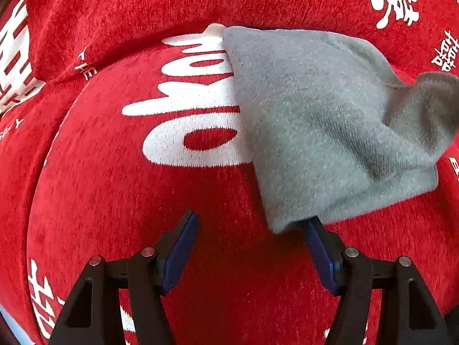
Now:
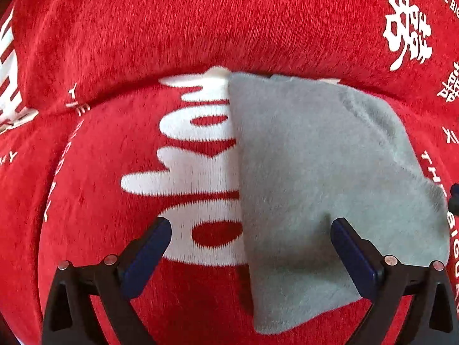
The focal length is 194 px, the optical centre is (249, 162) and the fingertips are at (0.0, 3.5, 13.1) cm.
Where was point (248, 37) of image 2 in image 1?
out of view
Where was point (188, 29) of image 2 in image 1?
out of view
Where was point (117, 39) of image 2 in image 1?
[126, 3]
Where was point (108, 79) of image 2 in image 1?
[117, 38]
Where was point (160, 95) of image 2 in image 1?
[163, 52]
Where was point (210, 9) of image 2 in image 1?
out of view
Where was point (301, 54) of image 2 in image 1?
[288, 8]
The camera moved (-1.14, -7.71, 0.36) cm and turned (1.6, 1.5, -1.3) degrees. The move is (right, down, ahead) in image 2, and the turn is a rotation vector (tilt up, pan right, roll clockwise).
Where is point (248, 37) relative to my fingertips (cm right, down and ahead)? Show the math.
Same point in image 1: out of view, so can't triangulate
Estimated depth: about 19.4 cm
Right of the camera: about -0.2 cm
Down from the camera: about -14.5 cm
From the fingertips = (right, down, depth) - fingertips = (-0.2, -14.5, 19.4) - (0.0, 3.5, 13.1) = (-0.2, -18.0, 6.3) cm
Between the fingers? no
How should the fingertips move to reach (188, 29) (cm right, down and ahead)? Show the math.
Same point in image 1: out of view, so can't triangulate
Estimated depth: about 17.6 cm
Right of the camera: about -7.0 cm
Down from the camera: about -15.2 cm
From the fingertips = (right, down, depth) - fingertips = (-7.0, -15.2, 17.6) - (0.0, 3.5, 13.1) = (-7.0, -18.7, 4.5) cm
Between the fingers? no
